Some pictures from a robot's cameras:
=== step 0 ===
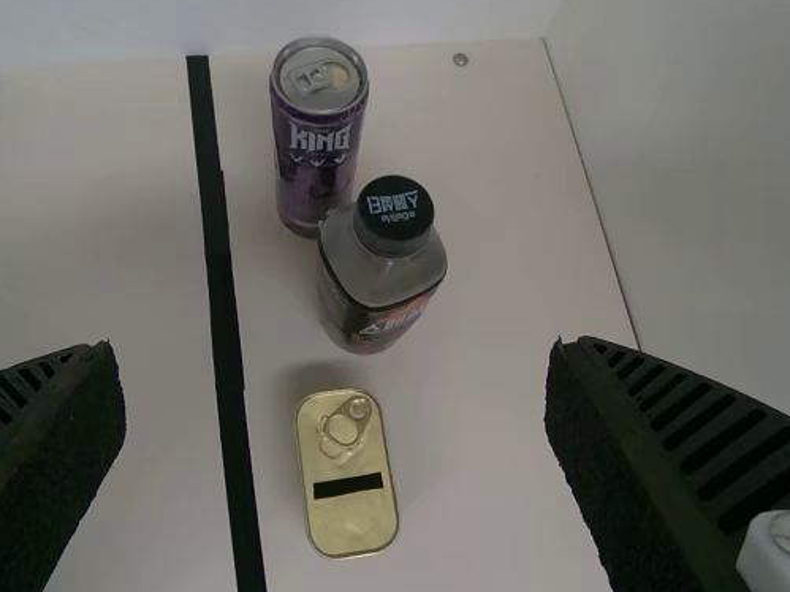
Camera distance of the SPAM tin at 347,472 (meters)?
0.383 m
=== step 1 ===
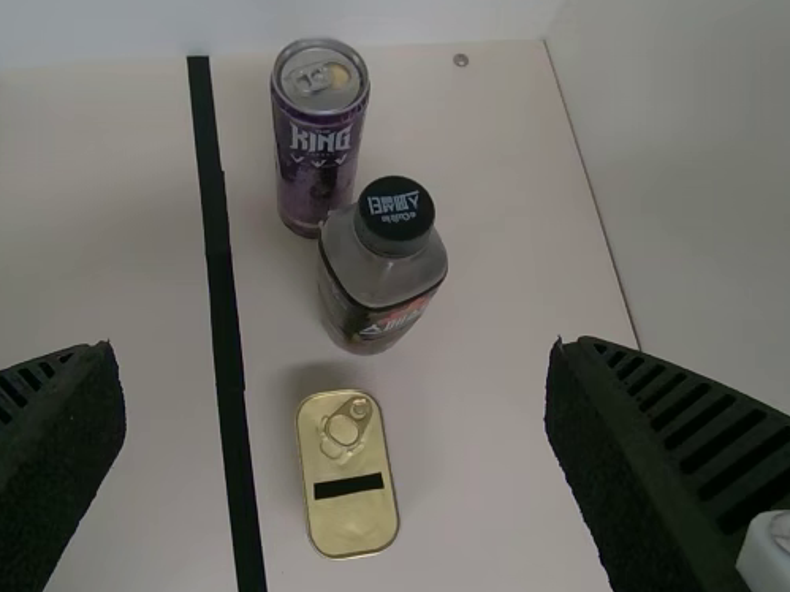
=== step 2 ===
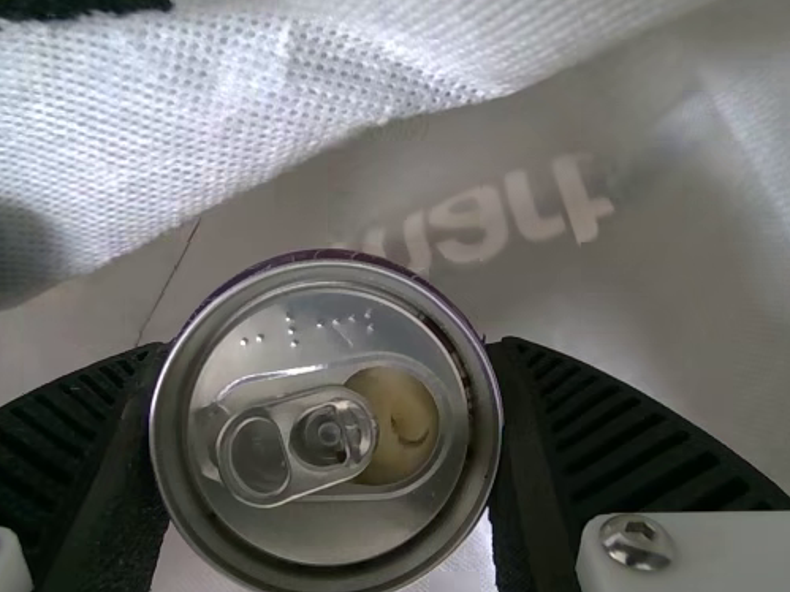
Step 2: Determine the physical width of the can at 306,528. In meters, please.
0.054 m
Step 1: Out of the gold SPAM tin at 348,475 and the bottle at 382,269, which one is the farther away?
the gold SPAM tin
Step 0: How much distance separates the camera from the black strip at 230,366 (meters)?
0.442 m
